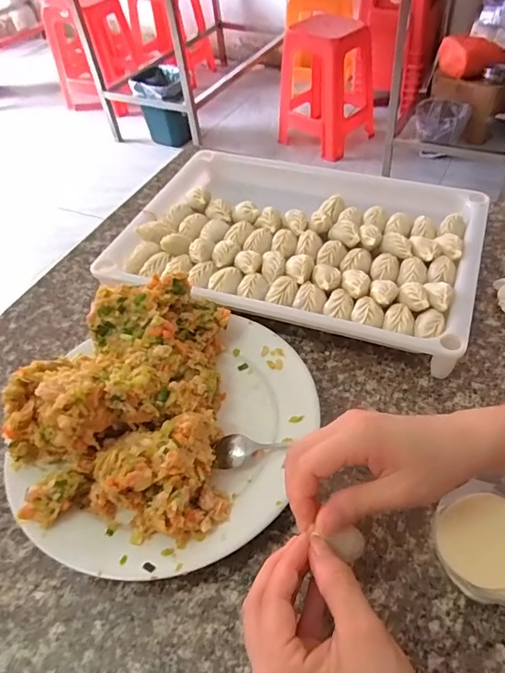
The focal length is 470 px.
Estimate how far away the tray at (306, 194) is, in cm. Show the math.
Opposite edges: (112, 242), (469, 344)
Physical size ≈ 41.8 cm
Apparent size = √((469 - 112)² + (344 - 242)²) = 371 px
Distance from the camera = focal length × physical size / apparent size = 470 × 41.8 / 371 = 53.0 cm
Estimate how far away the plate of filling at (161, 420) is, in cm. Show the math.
Opposite edges: (1, 422), (319, 422)
Physical size ≈ 25.5 cm
Apparent size = 319 - 1 = 318 px
Distance from the camera = focal length × physical size / apparent size = 470 × 25.5 / 318 = 37.7 cm
